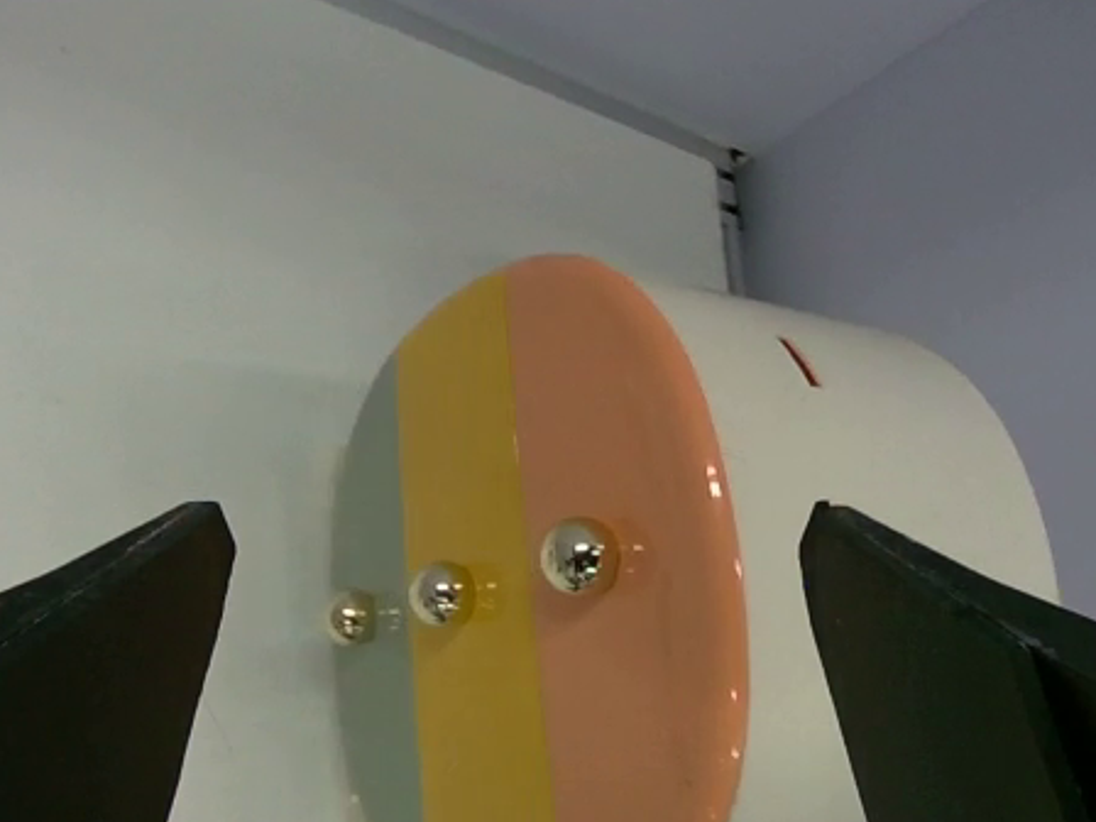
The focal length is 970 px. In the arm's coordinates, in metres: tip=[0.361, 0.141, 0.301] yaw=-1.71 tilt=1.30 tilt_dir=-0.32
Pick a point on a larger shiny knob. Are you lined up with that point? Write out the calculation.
Larger shiny knob: pixel (578, 559)
Spot straight below the gripper: (105, 681)
Offset right in the picture ≈ 0.082 m
Offset up in the picture ≈ 0.022 m
Picture right, in the arm's axes = (cos(yaw), sin(yaw)) = (cos(-1.71), sin(-1.71)) = (-0.139, -0.990)
Picture up, in the arm's axes = (-sin(yaw), cos(yaw)) = (0.990, -0.139)
Move = offset right × picture right + offset up × picture up = 0.082 × (-0.139, -0.990) + 0.022 × (0.990, -0.139) = (0.010, -0.084) m
New position = tip + move = (0.361, 0.141) + (0.010, -0.084) = (0.371, 0.057) m
Distance to move = √(0.010² + (-0.084)²) = 0.085 m
Lined up (within 0.02 m)? 0.085 ≥ 0.02, so no
